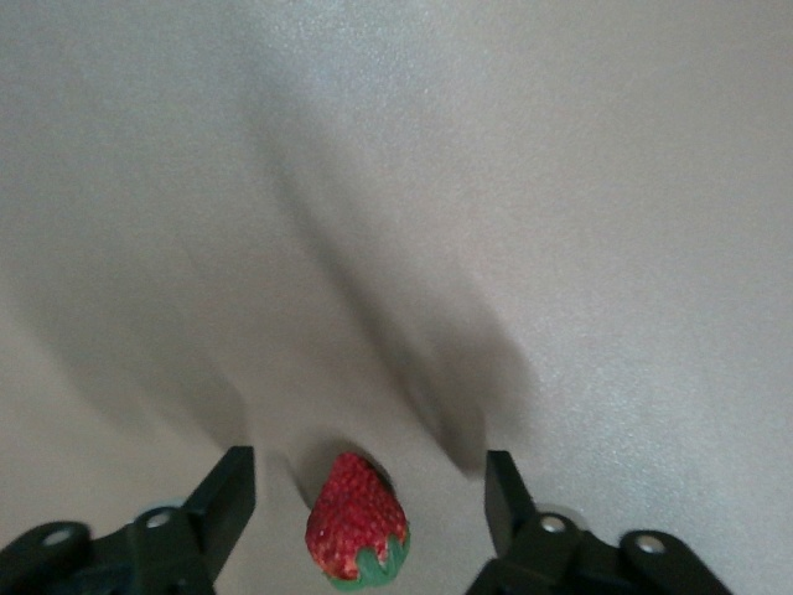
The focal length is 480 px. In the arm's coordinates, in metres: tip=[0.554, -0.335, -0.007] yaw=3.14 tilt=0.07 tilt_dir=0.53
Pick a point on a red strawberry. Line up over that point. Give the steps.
Red strawberry: at (356, 527)
Spot straight below the gripper: (370, 484)
Error right in the image ≈ -0.002 m
Error up in the image ≈ -0.003 m
Image right, in the arm's axes = (cos(yaw), sin(yaw)) = (cos(3.14), sin(3.14)) = (-1.000, 0.002)
Image up, in the arm's axes = (-sin(yaw), cos(yaw)) = (-0.002, -1.000)
Move = error right * image right + error up * image up = -0.002 * (-1.000, 0.002) + (-0.003) * (-0.002, -1.000) = (0.002, 0.003) m
Target = tip + move = (0.554, -0.335) + (0.002, 0.003) = (0.556, -0.332) m
Length of the move = sqrt(0.002^2 + 0.003^2) = 0.004 m
Already lined up (within 0.02 m)? 0.004 < 0.02, so yes
